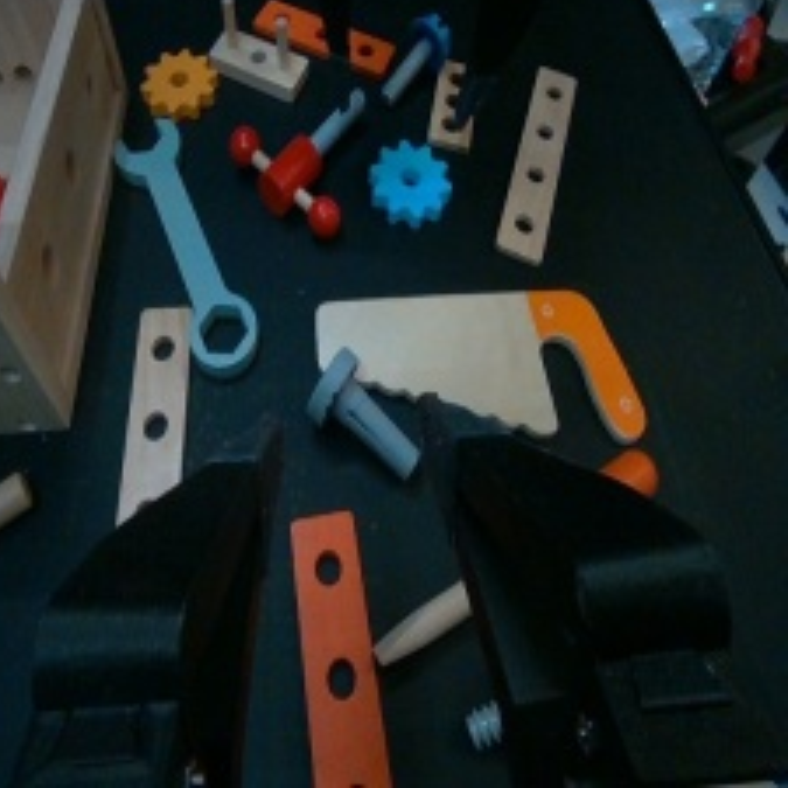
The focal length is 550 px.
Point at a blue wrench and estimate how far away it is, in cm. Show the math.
Location: (155, 169)
Opposite edges: (150, 153), (240, 373)
Size in pixels = sqrt((240 - 150)^2 + (373 - 153)^2) = 238 px
True size: about 14.4 cm
Depth = focal length * true size / size in pixels = 550 * 14.4 / 238 = 33.3 cm
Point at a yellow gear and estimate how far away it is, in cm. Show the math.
Location: (180, 85)
Opposite edges: (145, 84), (215, 84)
Size in pixels = 215 - 145 = 70 px
True size: about 5.1 cm
Depth = focal length * true size / size in pixels = 550 * 5.1 / 70 = 40.1 cm
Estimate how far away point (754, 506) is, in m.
0.285
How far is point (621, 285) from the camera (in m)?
0.346
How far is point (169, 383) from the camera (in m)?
0.295
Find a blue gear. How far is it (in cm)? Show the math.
Location: (411, 187)
Opposite edges: (404, 141), (415, 225)
Size in pixels = sqrt((415 - 404)^2 + (225 - 141)^2) = 85 px
True size: about 5.3 cm
Depth = focal length * true size / size in pixels = 550 * 5.3 / 85 = 34.3 cm
